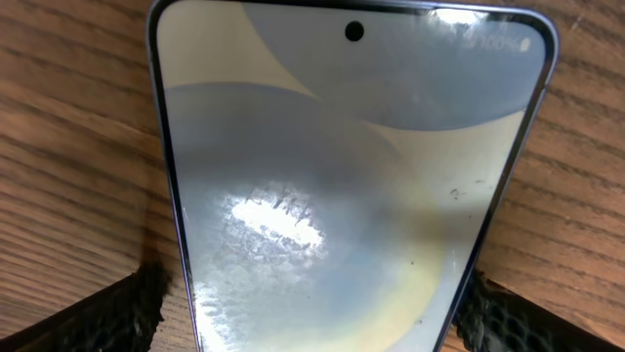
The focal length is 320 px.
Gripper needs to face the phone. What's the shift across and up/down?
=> 7 mm right / 40 mm up.
